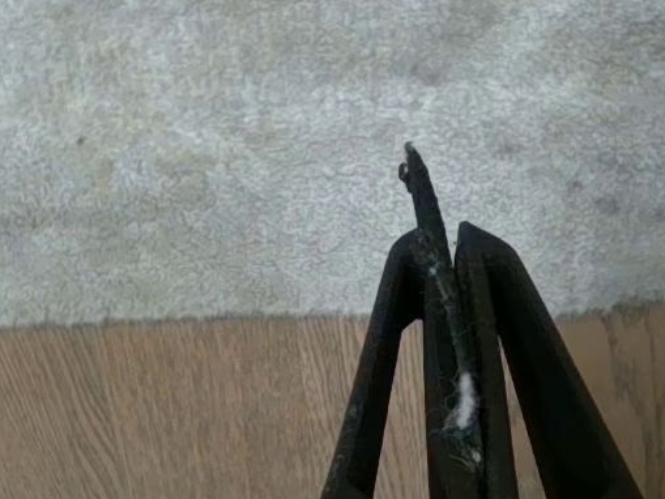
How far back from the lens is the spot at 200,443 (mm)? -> 546mm
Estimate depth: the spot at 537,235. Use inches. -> 17.6in
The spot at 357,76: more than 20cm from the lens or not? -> yes
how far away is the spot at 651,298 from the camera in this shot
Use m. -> 0.466m
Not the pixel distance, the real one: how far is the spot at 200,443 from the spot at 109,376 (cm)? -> 7.2cm
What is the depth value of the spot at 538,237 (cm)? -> 44.6cm
